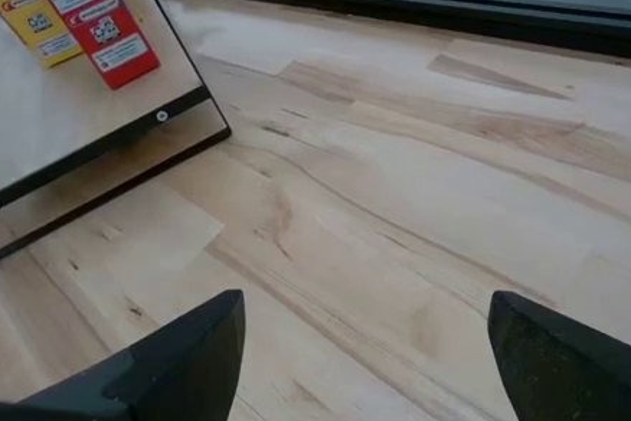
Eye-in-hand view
1. how far in front of the tool tip is the red box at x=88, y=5, along the approach
A) 266 mm
B) 448 mm
A
2. Exercise: find the lateral displacement from the fingertips to the red box.
A) left 180 mm
B) right 180 mm
A
